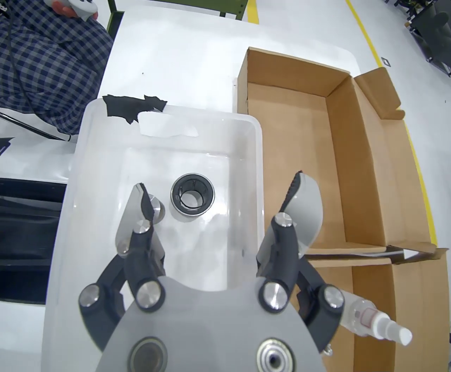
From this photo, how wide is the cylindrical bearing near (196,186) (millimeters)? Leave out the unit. 51
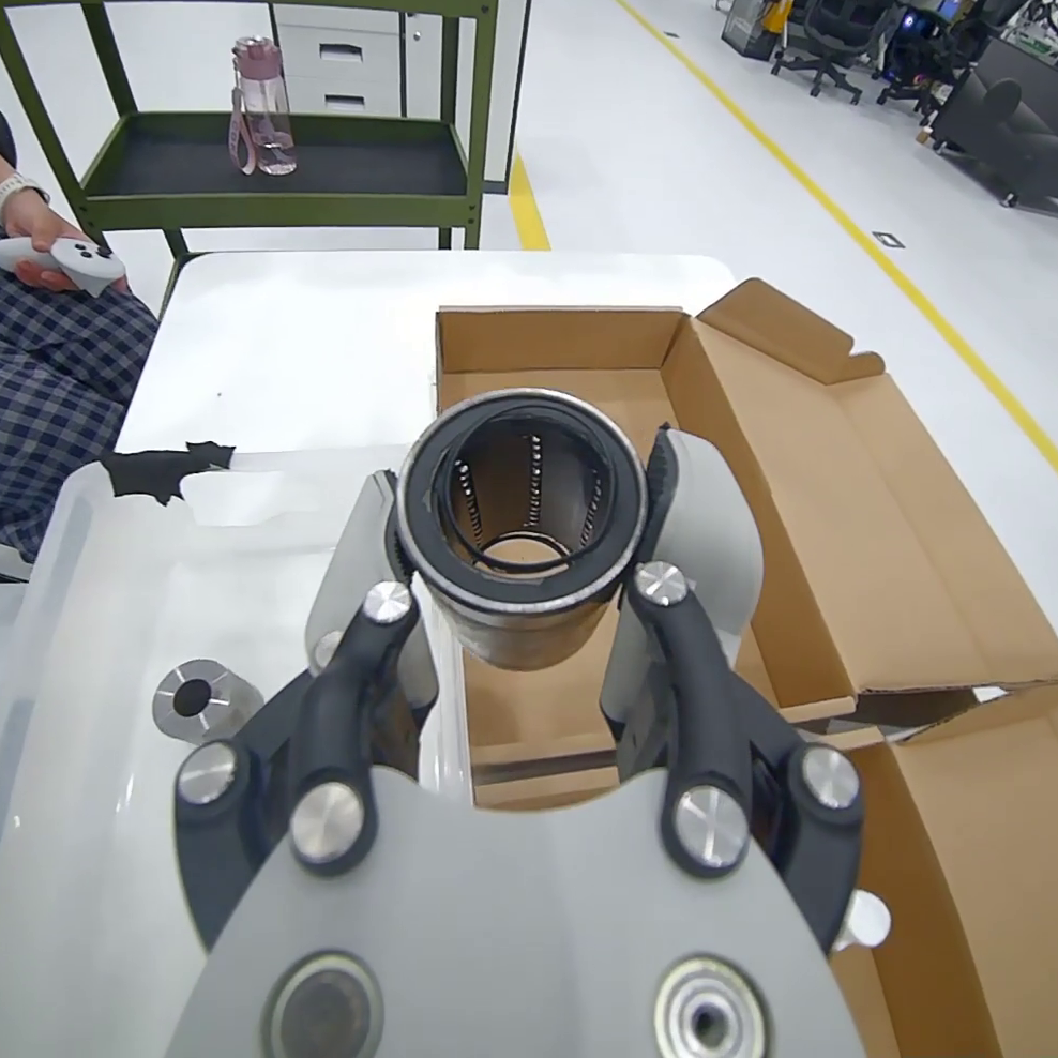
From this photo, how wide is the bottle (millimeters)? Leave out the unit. 95
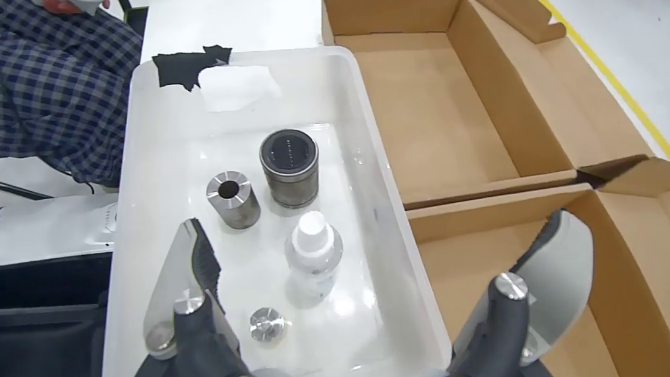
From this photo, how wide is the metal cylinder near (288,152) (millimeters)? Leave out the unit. 47
